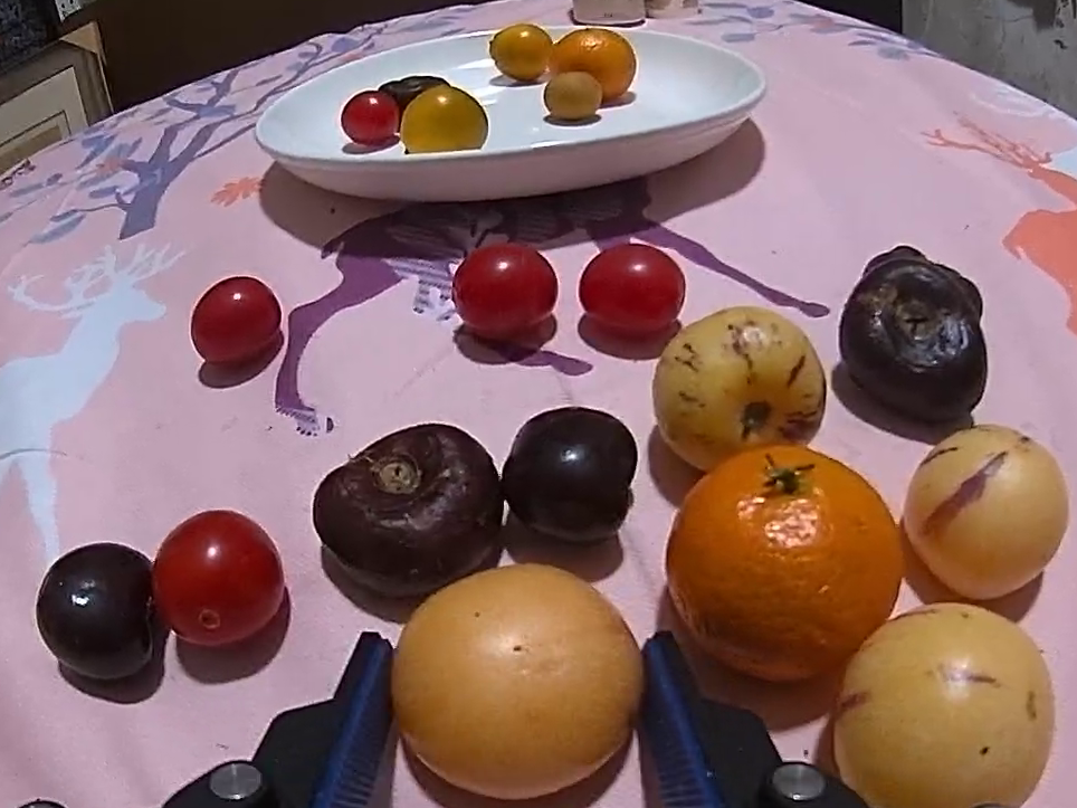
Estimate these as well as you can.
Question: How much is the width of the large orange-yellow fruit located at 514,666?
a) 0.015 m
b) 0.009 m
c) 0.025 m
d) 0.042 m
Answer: d

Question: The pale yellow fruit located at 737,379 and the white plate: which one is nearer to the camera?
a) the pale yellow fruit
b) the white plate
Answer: a

